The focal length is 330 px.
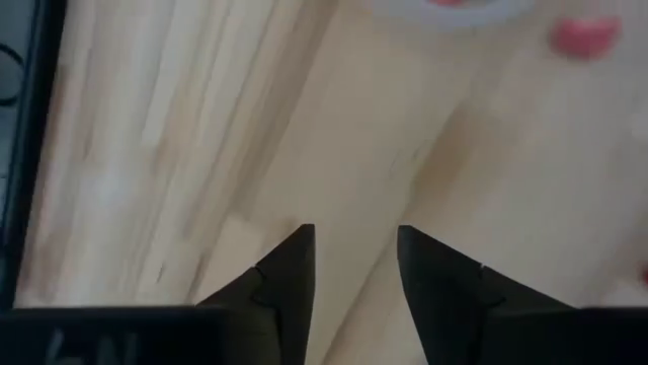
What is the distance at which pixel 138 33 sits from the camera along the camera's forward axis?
0.309 meters

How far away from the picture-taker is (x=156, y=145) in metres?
0.320

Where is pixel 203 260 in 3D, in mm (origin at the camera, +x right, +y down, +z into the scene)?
(-121, 73, 321)

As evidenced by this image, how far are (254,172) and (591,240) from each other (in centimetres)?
25.2

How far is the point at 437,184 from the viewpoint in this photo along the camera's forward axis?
238 millimetres

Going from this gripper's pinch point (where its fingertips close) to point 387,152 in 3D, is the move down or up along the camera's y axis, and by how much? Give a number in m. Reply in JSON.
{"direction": "up", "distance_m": 0.044}

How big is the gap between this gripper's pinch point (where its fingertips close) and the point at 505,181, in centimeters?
16.2

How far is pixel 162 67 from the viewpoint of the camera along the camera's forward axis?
30.5 cm

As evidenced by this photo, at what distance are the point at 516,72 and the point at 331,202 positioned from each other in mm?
159

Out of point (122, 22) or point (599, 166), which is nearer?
point (599, 166)

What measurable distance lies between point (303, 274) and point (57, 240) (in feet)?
1.473

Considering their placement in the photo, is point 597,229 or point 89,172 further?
point 89,172

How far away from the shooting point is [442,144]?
23.3 cm

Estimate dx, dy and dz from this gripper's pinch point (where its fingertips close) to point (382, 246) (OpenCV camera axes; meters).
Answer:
(0.034, 0.029, 0.149)

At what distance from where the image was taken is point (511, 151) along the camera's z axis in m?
0.219

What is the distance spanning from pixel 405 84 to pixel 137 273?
1.096 ft

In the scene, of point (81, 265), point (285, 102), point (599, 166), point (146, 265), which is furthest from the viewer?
point (81, 265)

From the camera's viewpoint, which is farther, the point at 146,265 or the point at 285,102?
the point at 146,265

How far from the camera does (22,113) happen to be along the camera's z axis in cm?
35.2

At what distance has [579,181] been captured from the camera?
0.685ft

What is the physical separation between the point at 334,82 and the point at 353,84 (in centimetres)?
1.6

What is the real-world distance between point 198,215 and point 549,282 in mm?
293

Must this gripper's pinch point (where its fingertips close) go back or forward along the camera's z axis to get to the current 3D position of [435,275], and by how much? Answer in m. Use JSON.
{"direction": "back", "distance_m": 0.033}

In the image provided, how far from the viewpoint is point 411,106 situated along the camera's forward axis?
9.32 inches

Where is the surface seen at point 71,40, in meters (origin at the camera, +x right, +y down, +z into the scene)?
(-0.266, -0.151, 0.338)

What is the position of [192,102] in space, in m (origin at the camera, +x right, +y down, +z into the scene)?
(-0.122, -0.075, 0.299)

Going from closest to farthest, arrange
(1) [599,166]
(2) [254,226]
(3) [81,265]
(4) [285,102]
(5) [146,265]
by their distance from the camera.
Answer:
(1) [599,166] → (4) [285,102] → (2) [254,226] → (5) [146,265] → (3) [81,265]
